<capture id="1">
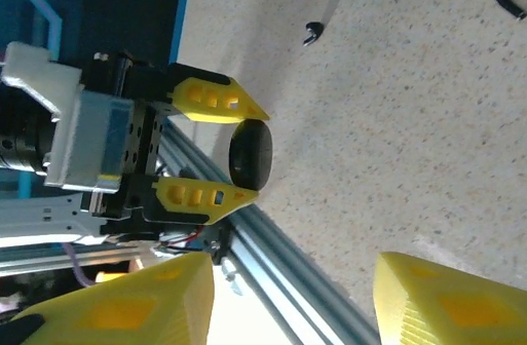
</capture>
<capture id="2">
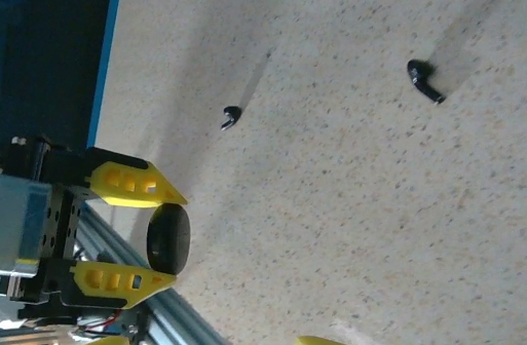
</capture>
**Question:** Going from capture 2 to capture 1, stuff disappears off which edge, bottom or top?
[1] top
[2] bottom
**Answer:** [1]

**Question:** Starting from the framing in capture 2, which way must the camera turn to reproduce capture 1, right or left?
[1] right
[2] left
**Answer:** [2]

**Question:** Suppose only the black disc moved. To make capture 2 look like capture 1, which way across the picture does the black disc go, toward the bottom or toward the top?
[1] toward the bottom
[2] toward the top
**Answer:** [2]

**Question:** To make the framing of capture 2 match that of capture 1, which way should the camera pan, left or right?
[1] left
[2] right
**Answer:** [1]

